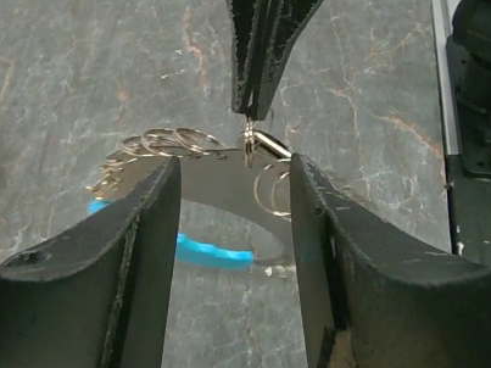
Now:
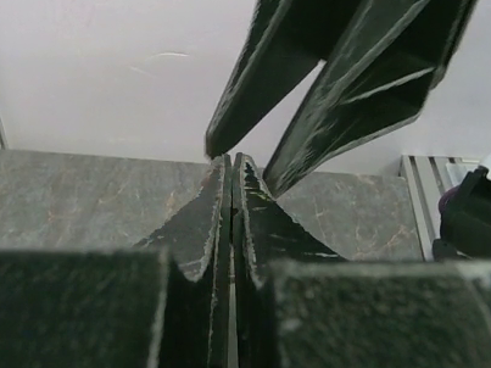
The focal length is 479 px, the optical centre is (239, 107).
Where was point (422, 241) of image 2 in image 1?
[436, 38]
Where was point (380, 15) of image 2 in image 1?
moved
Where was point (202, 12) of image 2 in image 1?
out of view
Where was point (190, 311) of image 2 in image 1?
on the gripper
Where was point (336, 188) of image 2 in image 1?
out of view
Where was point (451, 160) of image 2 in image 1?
out of view
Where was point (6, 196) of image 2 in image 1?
[30, 25]
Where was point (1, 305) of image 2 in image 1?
on the gripper
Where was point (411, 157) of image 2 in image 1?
out of view
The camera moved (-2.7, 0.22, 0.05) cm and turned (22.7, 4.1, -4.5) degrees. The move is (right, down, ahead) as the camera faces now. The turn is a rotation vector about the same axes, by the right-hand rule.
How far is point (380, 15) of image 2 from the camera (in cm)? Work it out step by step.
In image 1: it moved, so can't triangulate
Estimated depth ≈ 15.1 cm
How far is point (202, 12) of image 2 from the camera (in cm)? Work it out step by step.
In image 1: out of view, so can't triangulate
Estimated depth ≈ 71.7 cm
